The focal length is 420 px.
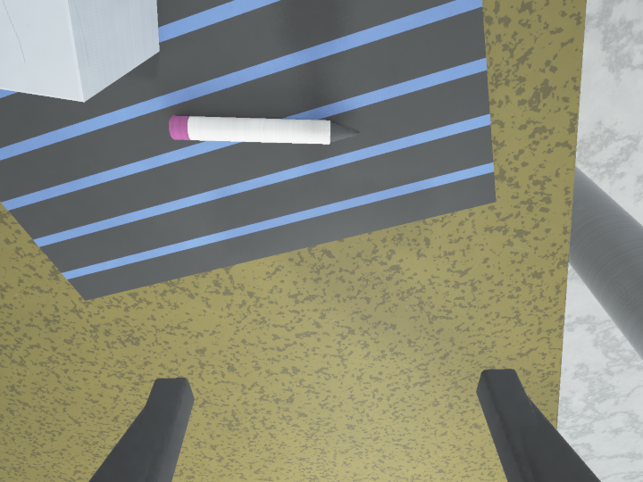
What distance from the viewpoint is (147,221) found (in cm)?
29.0

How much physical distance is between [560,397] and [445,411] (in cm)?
193.1

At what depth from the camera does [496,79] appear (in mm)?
235

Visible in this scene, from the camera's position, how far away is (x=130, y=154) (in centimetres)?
26.2

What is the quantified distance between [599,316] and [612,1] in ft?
3.782

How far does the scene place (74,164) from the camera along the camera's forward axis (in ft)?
0.872

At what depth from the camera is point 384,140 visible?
255 mm

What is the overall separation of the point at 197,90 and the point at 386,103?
107 millimetres

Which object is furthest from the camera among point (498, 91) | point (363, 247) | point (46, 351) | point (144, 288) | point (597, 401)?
point (597, 401)

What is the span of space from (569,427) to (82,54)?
2585 millimetres

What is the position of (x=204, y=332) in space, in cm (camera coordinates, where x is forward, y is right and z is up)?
(35.6, -9.9, -7.7)

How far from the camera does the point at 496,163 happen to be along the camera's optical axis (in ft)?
0.869

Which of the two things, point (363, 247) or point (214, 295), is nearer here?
point (363, 247)

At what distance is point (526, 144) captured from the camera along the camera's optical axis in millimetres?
257

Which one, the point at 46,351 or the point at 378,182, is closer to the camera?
the point at 378,182

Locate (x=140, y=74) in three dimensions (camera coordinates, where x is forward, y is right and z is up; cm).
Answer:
(23.4, -10.0, 9.2)

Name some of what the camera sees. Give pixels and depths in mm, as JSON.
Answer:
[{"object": "marker", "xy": [257, 129], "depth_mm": 239}]

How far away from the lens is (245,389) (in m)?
0.402
